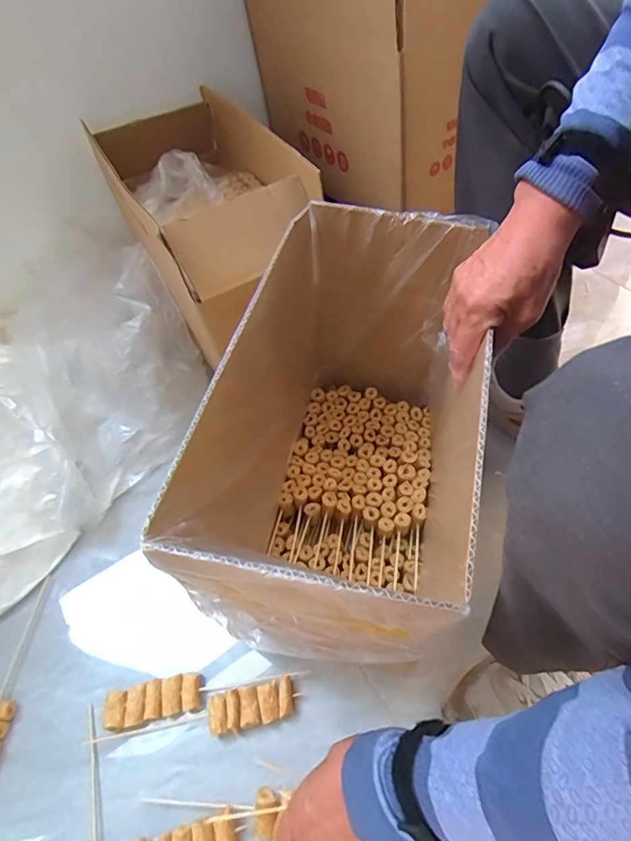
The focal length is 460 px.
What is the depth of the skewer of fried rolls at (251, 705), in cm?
49.7
